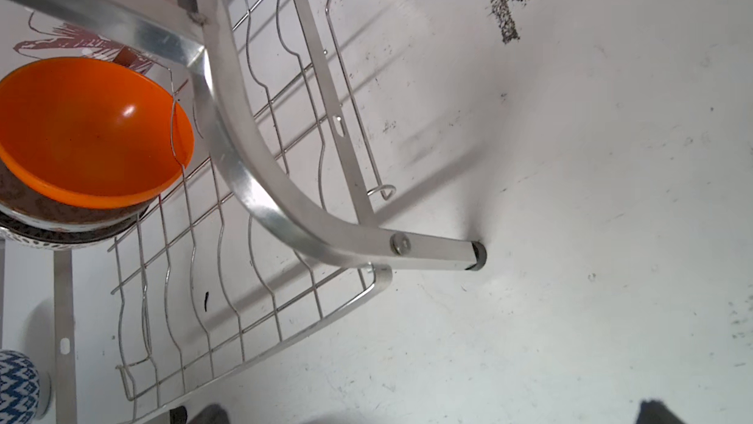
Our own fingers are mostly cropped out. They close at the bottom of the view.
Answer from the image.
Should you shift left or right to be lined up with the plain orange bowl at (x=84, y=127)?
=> Hmm, left.
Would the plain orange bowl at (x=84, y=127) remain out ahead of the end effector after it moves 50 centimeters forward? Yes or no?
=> No.
